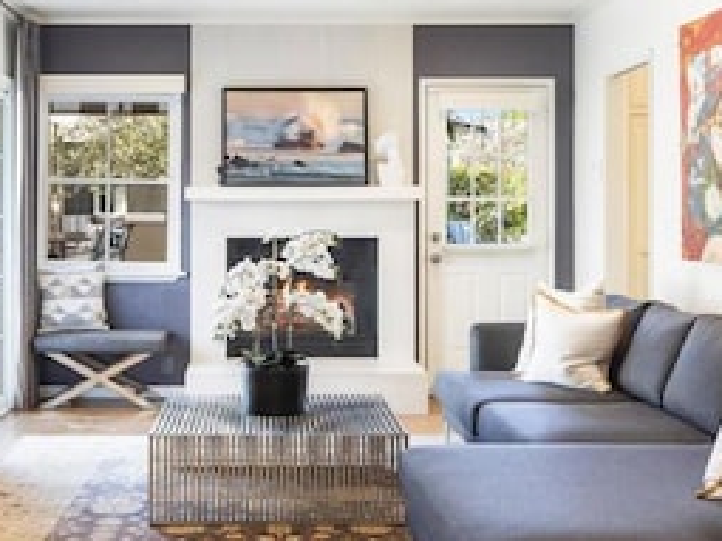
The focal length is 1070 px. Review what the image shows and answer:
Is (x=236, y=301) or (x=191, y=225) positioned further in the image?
(x=191, y=225)

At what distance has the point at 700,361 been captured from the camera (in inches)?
164

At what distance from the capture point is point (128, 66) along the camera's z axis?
22.2ft

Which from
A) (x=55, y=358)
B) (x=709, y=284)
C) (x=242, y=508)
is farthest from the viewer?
(x=55, y=358)

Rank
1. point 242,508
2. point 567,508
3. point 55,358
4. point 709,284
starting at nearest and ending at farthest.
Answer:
point 567,508, point 242,508, point 709,284, point 55,358

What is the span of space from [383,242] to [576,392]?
2311mm

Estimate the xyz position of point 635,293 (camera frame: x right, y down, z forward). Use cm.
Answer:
(162, 12, 656)

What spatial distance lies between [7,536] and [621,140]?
4152 mm

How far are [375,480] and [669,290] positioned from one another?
208cm

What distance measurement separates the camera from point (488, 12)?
6776 millimetres

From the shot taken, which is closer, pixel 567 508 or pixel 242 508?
pixel 567 508

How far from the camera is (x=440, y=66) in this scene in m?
6.98

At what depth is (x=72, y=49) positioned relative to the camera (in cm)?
675

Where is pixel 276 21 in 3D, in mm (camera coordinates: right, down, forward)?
(-551, -1605, 6785)

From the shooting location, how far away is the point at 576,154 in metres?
7.04

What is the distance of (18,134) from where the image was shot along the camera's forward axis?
638cm

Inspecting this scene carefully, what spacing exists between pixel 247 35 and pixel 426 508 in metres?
4.35

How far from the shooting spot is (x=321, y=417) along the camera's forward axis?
14.5 feet

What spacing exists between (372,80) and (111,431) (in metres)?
2.77

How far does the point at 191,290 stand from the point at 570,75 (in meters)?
2.84

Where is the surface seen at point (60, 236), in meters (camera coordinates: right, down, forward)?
(-1.95, -0.22, 6.84)

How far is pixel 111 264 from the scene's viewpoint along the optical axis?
22.5 ft

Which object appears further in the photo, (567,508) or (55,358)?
(55,358)
